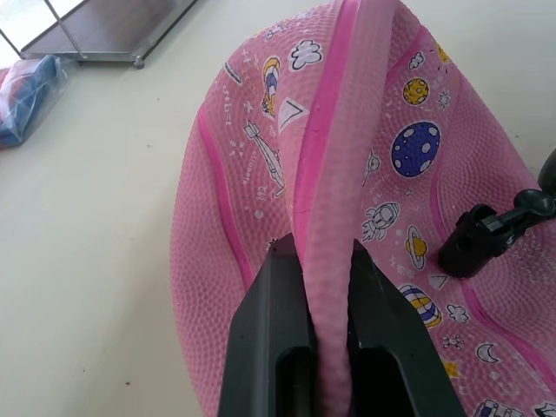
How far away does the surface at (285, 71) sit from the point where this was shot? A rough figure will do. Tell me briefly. Estimated at 8cm.
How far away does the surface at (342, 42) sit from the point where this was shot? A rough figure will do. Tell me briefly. Estimated at 8cm.
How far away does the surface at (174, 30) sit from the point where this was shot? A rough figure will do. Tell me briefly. Estimated at 46cm.
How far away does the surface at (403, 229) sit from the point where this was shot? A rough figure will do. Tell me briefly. Estimated at 14cm.
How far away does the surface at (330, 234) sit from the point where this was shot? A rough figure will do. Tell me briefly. Estimated at 6cm.
